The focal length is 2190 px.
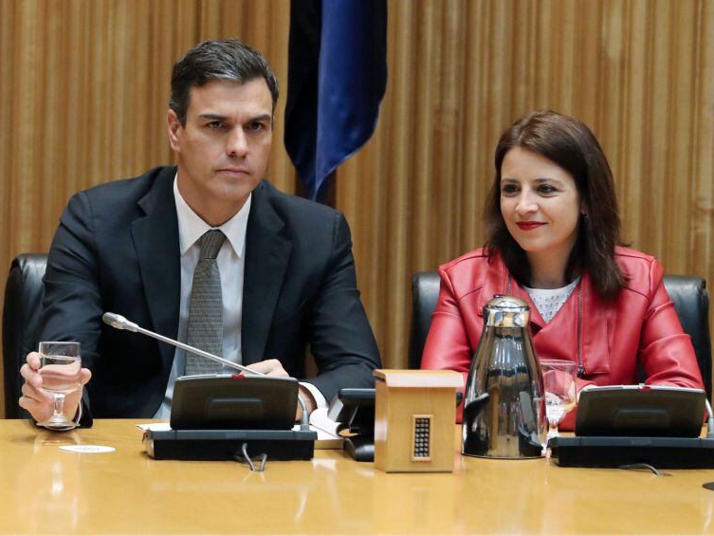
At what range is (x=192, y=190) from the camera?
537cm

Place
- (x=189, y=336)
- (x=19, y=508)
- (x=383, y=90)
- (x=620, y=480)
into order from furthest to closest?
(x=383, y=90)
(x=189, y=336)
(x=620, y=480)
(x=19, y=508)

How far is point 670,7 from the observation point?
7.66 m

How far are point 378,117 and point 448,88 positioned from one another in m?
0.54

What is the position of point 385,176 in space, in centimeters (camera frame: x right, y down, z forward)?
(10, -31, 746)

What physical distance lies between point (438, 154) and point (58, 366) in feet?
12.4

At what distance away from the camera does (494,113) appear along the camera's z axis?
7.48 m

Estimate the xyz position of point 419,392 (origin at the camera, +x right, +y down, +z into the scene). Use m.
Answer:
(0.10, 0.19, 3.43)

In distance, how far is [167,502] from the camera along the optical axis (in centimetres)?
283

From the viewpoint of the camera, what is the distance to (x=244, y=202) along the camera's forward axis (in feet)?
17.9

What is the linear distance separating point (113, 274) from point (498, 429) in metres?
1.73

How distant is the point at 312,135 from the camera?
268 inches

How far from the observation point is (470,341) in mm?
5426

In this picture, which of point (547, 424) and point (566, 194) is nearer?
point (547, 424)

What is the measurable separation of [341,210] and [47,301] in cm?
248

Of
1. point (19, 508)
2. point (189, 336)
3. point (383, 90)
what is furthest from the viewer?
point (383, 90)

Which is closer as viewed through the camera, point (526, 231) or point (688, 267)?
point (526, 231)

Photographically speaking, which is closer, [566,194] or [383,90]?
[566,194]

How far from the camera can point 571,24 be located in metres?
7.58

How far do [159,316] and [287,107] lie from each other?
1.80m

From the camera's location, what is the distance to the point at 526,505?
9.64 feet

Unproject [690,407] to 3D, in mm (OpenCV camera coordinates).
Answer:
(563, 235, 3694)

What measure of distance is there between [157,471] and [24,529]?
812 millimetres
